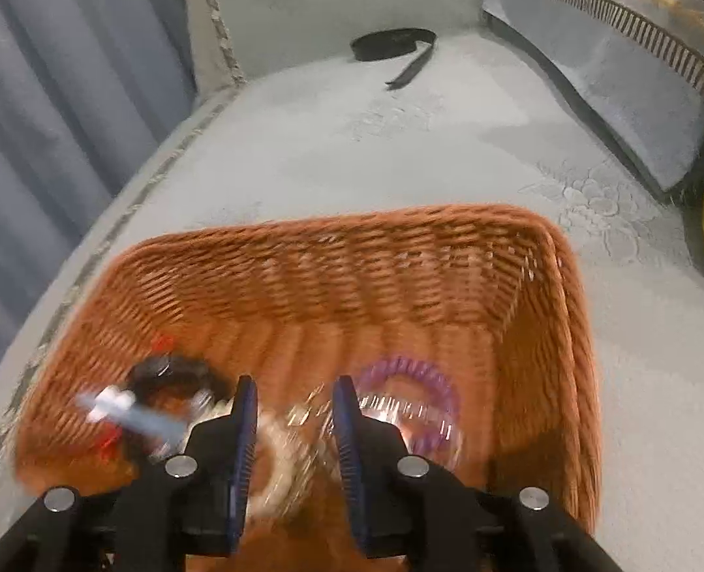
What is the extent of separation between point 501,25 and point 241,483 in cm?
89.6

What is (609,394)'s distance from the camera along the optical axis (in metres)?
0.18

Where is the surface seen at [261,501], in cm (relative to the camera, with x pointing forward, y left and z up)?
(15.6, 3.7, -9.5)

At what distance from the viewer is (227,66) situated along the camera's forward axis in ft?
2.86

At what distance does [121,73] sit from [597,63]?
0.89 metres

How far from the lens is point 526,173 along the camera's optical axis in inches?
12.90

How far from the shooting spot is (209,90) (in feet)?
2.98

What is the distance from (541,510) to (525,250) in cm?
14.1

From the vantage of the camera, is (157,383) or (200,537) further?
(157,383)

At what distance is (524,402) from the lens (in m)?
0.16

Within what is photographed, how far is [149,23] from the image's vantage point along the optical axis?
30.98 inches

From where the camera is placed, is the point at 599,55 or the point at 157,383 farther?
the point at 599,55

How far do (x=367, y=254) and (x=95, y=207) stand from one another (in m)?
0.65

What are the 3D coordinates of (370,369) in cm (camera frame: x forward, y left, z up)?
(19.3, -0.9, -4.0)

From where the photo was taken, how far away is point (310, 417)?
0.648 ft

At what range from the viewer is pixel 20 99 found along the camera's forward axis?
0.45 m

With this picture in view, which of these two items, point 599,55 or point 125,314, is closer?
point 125,314
